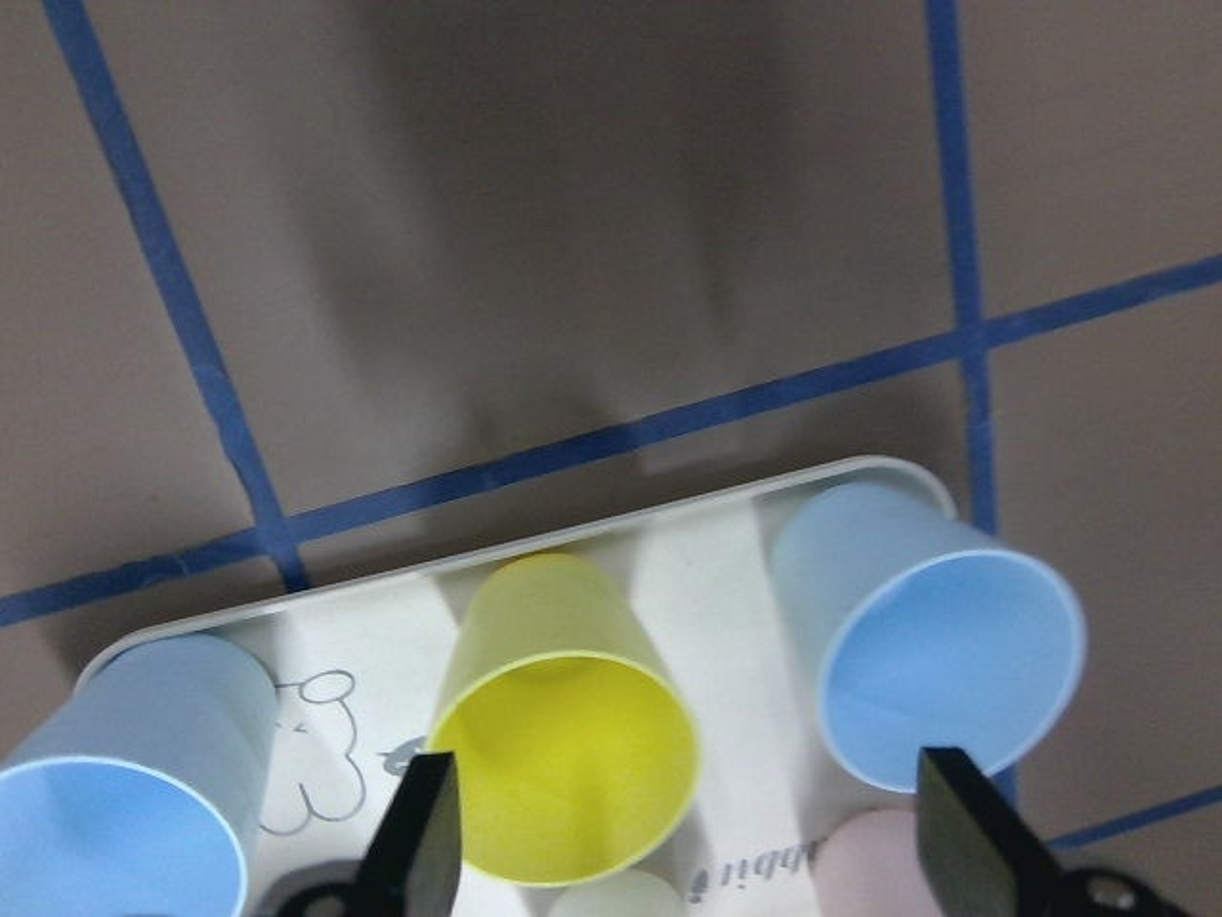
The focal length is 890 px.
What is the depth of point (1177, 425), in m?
0.33
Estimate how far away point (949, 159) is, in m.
0.28
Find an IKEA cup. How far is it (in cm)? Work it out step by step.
Position in the image: (566, 765)
Edges: (507, 564), (605, 874)
Size in pixels = √((605 − 507)² + (874 − 564)²) = 325 px
True size ≈ 9.9 cm
Distance = focal length × true size ÷ size in pixels = 890 × 9.9 ÷ 325 = 27.1 cm
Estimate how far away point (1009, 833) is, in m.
0.12
